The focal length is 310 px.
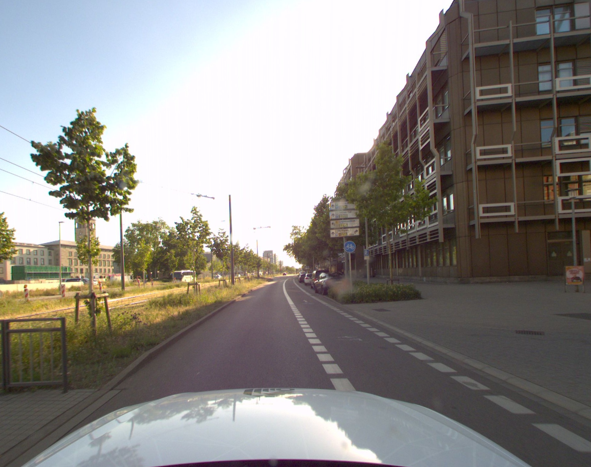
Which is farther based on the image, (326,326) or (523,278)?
(523,278)

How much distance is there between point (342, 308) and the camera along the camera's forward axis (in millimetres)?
13609

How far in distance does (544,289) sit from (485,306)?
851cm

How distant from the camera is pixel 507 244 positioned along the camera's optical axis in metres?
24.2

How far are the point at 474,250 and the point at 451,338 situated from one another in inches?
779

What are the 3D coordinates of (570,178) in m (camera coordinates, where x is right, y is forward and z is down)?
(19.31, 24.93, -3.65)

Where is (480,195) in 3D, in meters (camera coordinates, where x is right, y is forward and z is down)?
(12.71, 23.70, -2.50)

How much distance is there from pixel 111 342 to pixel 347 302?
40.5 feet

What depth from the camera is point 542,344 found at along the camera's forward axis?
620cm

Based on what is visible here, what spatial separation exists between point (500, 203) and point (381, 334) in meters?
20.4

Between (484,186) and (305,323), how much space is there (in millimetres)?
21239

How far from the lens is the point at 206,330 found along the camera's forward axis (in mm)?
7777

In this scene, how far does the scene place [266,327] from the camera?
838 centimetres

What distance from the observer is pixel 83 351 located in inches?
208

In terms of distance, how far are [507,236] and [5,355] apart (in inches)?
1102

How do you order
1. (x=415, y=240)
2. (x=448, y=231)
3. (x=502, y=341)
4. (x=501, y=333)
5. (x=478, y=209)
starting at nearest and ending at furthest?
(x=502, y=341)
(x=501, y=333)
(x=478, y=209)
(x=448, y=231)
(x=415, y=240)

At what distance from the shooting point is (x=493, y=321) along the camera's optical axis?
8.98 metres

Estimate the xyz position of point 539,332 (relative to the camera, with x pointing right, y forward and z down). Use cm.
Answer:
(546, 745, 224)

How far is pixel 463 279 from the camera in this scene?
24447 millimetres

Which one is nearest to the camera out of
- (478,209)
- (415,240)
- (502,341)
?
(502,341)

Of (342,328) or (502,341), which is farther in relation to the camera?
(342,328)

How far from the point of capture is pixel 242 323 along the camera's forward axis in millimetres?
9224
